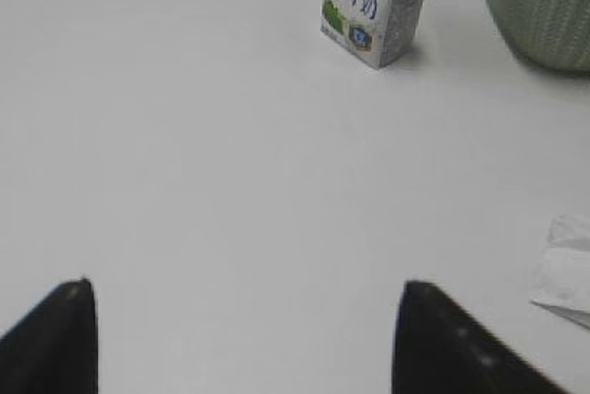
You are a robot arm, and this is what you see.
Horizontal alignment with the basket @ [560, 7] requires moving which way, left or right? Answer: Right, as far as I can tell.
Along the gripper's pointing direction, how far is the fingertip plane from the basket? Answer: 369 mm or so.
